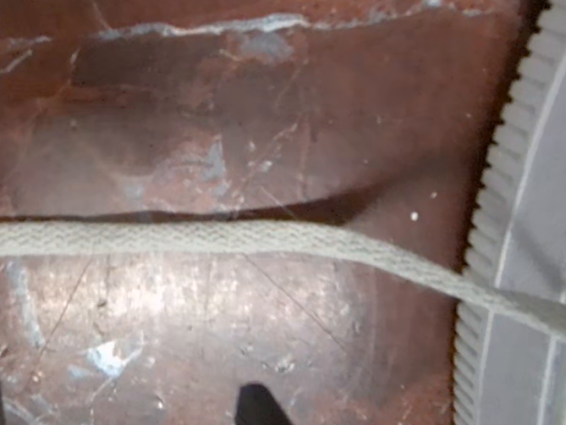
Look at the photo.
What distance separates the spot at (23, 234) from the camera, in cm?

about 11.5 cm

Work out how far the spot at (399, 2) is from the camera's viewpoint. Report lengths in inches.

about 4.9 in

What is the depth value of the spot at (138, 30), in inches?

about 4.2 in

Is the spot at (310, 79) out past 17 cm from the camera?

nope

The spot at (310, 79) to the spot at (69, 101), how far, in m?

about 0.051 m

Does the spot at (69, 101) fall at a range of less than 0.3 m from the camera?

yep

